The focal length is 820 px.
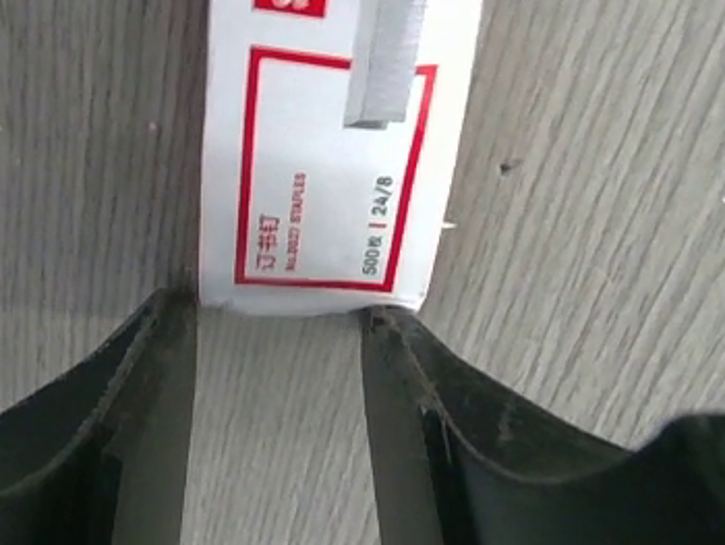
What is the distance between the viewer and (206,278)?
137 millimetres

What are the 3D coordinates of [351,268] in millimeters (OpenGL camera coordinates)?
(-2, 1, -136)

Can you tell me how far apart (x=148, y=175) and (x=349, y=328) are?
0.048 meters

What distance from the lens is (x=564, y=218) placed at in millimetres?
147

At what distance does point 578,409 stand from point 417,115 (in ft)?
0.269

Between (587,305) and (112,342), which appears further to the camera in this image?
(587,305)

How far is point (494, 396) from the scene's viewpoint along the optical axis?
0.096 meters

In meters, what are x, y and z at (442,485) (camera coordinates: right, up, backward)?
(0.007, -0.020, -0.078)

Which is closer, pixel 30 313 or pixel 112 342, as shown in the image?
pixel 112 342

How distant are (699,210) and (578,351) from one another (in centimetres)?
3.5

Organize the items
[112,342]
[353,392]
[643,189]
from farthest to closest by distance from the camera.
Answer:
[353,392]
[643,189]
[112,342]

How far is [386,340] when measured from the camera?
118 mm

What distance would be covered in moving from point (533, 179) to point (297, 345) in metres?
0.054

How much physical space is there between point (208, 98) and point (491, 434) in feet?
0.209

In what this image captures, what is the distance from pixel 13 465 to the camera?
0.227ft

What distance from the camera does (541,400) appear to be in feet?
0.563

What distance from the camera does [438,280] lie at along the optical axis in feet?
0.501

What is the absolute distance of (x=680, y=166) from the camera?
144mm

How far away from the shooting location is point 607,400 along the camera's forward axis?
0.567ft

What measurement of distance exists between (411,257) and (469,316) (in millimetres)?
26

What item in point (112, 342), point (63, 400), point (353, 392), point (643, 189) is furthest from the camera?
point (353, 392)

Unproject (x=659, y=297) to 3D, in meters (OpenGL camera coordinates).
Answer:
(0.056, -0.004, -0.159)

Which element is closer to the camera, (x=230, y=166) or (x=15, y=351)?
(x=230, y=166)
